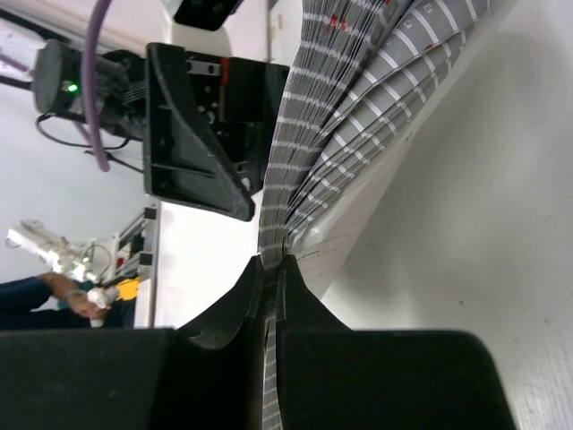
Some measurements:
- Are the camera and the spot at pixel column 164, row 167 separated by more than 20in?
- No
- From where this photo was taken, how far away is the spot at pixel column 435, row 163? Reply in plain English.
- It's 10.2in away.
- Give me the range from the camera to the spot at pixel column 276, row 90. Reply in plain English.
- Around 11.6in.
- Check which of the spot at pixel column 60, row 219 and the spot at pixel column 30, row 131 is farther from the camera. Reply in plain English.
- The spot at pixel column 60, row 219 is farther.
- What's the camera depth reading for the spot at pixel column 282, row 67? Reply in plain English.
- Its depth is about 11.8in.
